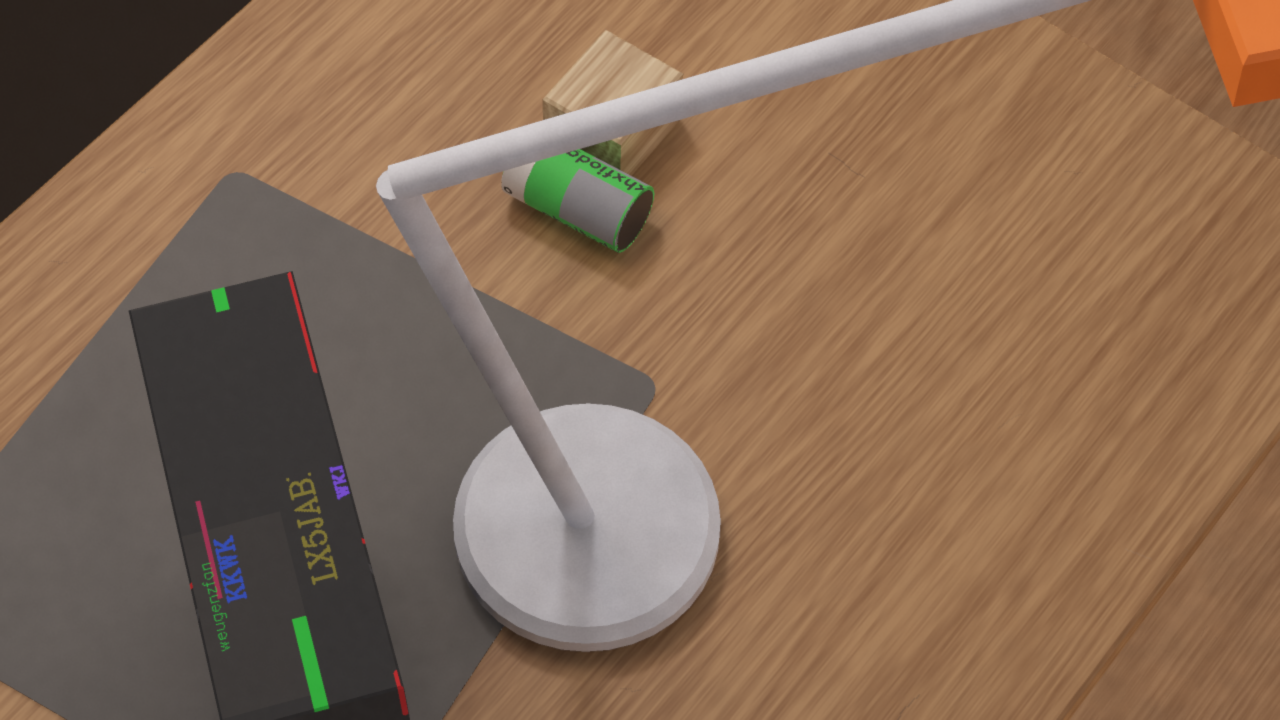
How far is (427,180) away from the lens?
741 millimetres

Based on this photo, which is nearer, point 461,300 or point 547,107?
point 461,300

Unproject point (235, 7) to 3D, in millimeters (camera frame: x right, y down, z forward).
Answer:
(-294, -257, 1717)

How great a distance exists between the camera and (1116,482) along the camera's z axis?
1.005m

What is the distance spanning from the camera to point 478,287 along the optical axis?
3.447ft

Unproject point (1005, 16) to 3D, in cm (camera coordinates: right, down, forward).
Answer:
(11.1, -10.5, 72.0)

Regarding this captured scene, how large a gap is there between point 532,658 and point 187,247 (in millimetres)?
254

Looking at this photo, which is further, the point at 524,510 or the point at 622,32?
the point at 622,32

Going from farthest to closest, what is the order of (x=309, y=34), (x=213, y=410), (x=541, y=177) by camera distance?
1. (x=309, y=34)
2. (x=541, y=177)
3. (x=213, y=410)

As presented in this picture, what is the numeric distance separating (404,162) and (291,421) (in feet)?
0.314

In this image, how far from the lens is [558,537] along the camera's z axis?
3.174ft

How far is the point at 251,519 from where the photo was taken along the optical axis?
75.4cm

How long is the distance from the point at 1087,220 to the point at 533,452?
312mm

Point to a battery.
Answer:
[584,196]

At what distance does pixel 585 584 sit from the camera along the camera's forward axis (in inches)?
37.67

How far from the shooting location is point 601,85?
3.485ft

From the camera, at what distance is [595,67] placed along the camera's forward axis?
1.067m

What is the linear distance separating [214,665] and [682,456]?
303 mm
